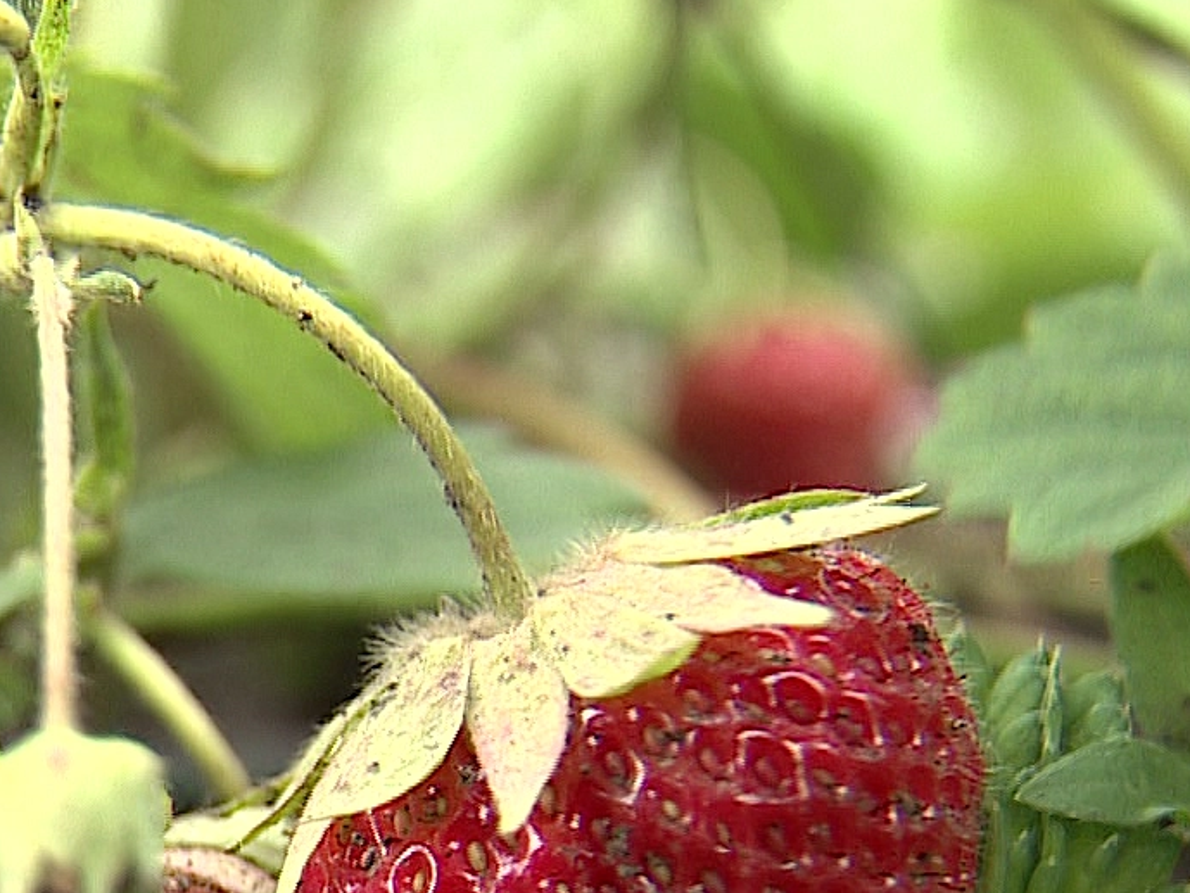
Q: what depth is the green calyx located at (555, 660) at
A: 16.0 centimeters from the camera.
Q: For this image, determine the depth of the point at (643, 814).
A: The point at (643, 814) sits about 15.9 centimeters away.
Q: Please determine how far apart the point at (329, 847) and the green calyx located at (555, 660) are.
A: That's roughly 1.5 centimeters.
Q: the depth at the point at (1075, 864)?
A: The point at (1075, 864) sits about 17.1 centimeters away.
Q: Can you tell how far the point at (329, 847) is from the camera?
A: 16.6 centimeters.
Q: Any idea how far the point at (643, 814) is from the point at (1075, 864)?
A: I get 2.7 centimeters.
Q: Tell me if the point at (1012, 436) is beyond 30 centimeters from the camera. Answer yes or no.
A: No.
